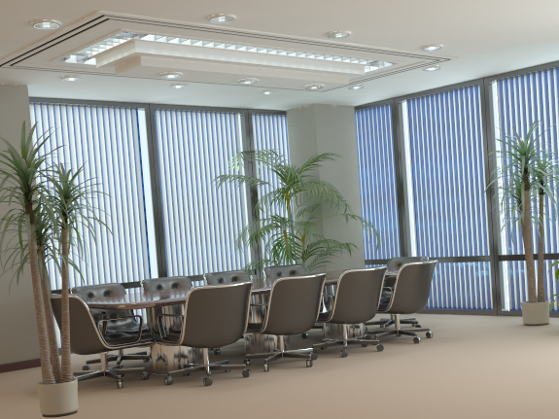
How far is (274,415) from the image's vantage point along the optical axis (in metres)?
5.79

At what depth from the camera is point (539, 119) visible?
34.6 feet

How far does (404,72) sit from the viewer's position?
10186mm

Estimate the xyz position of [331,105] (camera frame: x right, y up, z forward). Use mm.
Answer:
(736, 1471, 12383)

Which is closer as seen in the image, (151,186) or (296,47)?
(296,47)

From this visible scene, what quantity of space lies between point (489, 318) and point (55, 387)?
266 inches

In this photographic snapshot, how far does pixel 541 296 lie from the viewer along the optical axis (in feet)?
32.0

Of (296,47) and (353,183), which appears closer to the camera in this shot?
(296,47)

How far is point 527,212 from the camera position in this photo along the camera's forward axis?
9.64m

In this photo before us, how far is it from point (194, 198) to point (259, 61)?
11.1 ft

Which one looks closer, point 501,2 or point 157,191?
point 501,2

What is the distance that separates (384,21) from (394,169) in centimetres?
487

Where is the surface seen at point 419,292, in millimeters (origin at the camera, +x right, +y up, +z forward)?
(1471, -870, 8947)

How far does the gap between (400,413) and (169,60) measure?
416cm

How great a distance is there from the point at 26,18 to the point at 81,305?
236 cm

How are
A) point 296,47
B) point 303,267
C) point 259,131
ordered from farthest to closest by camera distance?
point 259,131, point 303,267, point 296,47

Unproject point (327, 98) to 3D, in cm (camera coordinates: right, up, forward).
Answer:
(65, 150, 1184)

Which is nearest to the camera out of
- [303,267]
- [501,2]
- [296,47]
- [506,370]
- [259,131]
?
[506,370]

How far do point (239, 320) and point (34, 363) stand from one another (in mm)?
2985

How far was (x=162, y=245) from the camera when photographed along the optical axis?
1115 cm

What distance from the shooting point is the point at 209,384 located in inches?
283

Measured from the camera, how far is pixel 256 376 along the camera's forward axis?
7497mm

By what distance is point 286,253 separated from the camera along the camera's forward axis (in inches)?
470
